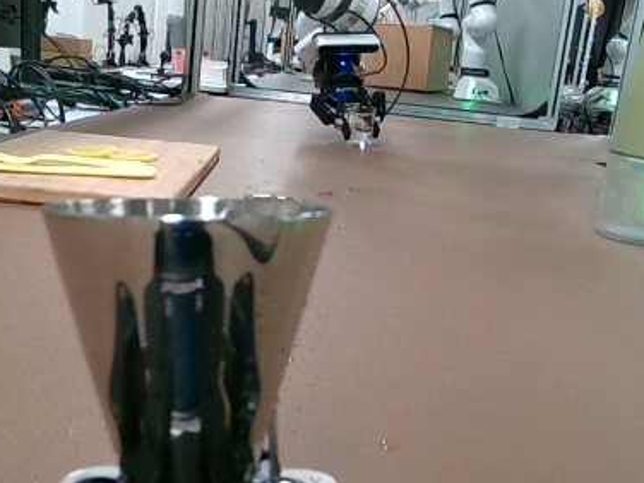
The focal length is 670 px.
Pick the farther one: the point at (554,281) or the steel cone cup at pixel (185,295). the point at (554,281)
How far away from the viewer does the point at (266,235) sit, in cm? ~9.7 cm
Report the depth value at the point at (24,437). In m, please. ~0.246 m
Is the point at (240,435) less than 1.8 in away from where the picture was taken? no
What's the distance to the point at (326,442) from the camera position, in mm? ~272 mm
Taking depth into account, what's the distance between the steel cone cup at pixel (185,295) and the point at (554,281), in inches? ~18.2 in
